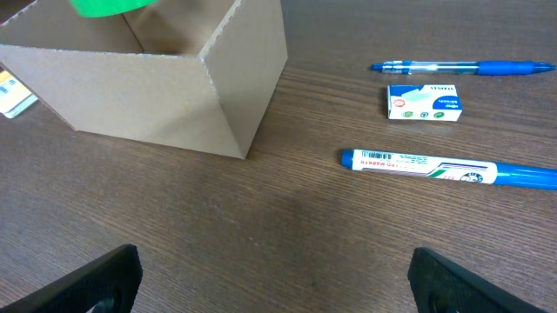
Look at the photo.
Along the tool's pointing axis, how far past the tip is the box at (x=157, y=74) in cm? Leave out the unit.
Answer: 10.4
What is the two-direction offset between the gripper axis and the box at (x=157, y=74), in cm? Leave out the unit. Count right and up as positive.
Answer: -7.3, 4.5
